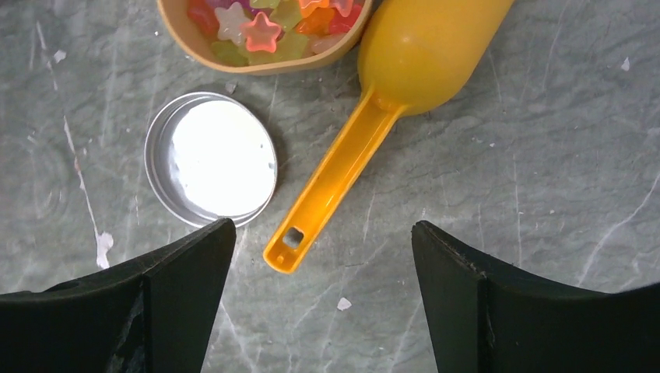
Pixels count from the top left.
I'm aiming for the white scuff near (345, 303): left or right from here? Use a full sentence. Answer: The white scuff near (345, 303) is positioned to the gripper's right.
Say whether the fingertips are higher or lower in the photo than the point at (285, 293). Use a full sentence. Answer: In the photo, the fingertips appear higher than the point at (285, 293).
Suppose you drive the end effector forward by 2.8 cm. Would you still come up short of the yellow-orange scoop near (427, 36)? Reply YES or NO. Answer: YES
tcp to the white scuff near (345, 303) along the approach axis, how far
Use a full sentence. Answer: The approach depth from the fingertips to the white scuff near (345, 303) is about 0.5 cm.
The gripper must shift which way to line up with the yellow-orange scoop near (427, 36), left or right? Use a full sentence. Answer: With the gripper as reference, the yellow-orange scoop near (427, 36) sits to the right.
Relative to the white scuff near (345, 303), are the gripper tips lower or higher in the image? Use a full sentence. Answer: In the image, the gripper tips appear higher than the white scuff near (345, 303).
